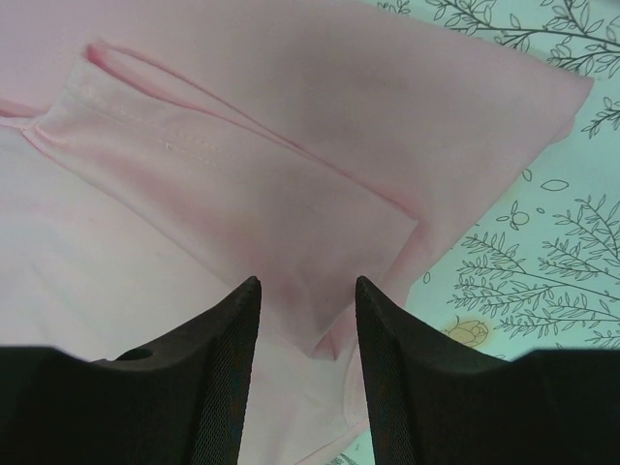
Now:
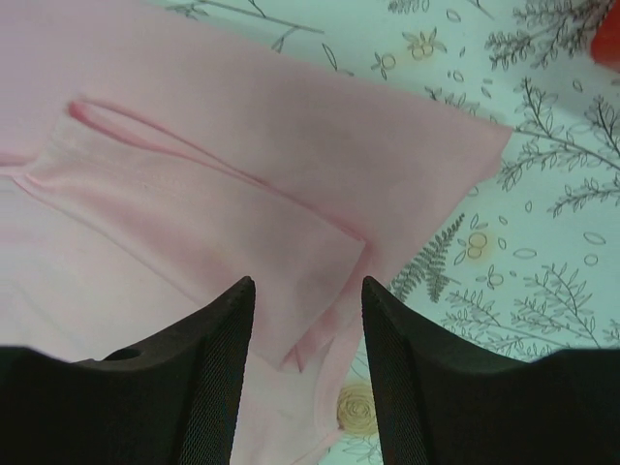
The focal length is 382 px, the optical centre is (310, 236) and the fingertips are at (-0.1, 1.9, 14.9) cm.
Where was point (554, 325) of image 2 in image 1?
[590, 269]
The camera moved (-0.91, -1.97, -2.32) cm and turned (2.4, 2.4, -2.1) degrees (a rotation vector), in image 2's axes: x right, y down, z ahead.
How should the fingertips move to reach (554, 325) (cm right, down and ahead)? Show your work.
Match in image 1: (590, 269)
Lens distortion: small
Without the rotation = (590, 269) rotated by (-2.4, -2.4, 2.1) degrees = (566, 294)
Parallax in y = 294 - 325 = -31 px
Pixels from centre = 294 - 236 = 58 px
Depth = (focal length · move down - pixels from centre · move ahead) / parallax = (382 · (-1.97) - 58 · (-2.32)) / (-31) = (-752.54 - (-134.56)) / (-31) = -617.98 / (-31) = 19.9 cm
Right of the camera ≈ 12.9 cm
Down from the camera ≈ 4.7 cm
Offset = (right, down, depth) - fingertips = (12.9, 4.7, 19.9) - (-0.1, 1.9, 14.9) = (13.0, 2.8, 5.0) cm
Is that point where the fingertips would close? no
